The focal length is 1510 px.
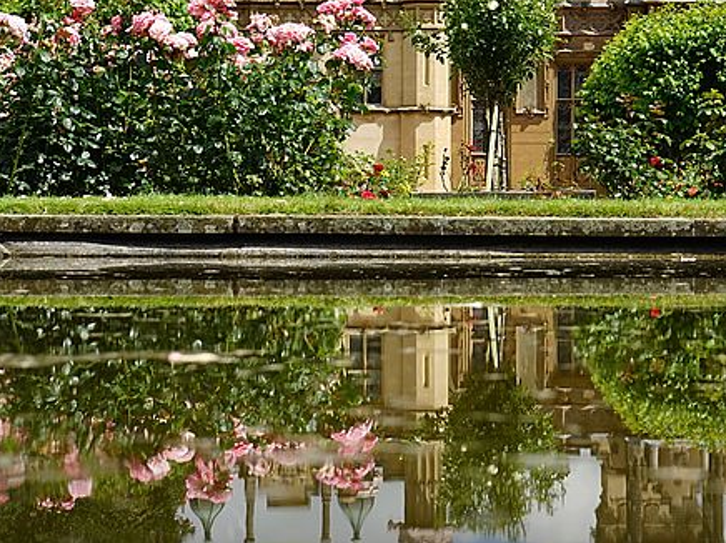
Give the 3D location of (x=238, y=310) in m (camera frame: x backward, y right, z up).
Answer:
(-7.06, -0.57, -0.18)

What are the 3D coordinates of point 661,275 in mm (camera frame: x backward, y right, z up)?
(-9202, 1843, -27)

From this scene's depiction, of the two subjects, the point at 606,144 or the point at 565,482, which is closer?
the point at 565,482

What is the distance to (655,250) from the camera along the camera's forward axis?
10.5m

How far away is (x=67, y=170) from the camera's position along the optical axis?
42.4 feet

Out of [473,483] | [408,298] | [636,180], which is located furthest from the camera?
[636,180]

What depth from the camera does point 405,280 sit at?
892 centimetres

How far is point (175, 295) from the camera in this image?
7.86 meters

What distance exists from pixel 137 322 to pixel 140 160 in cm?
671

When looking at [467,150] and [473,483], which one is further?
[467,150]

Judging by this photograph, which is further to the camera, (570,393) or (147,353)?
(147,353)

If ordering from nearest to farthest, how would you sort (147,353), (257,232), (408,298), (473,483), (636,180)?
(473,483)
(147,353)
(408,298)
(257,232)
(636,180)

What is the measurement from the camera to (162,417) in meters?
4.19

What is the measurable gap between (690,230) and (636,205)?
1.22 m

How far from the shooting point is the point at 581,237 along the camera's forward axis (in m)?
10.7

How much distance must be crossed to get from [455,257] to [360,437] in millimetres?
6603

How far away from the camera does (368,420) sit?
4.21 meters

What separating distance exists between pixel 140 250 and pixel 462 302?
12.4 ft

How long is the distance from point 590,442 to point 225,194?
9311 millimetres

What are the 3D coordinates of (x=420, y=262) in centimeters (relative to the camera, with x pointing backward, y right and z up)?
(-1024, 39, 6)

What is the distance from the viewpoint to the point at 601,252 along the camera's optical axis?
10.6m

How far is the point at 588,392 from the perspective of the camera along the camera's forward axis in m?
4.64

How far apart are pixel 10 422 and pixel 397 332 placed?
2.34 m
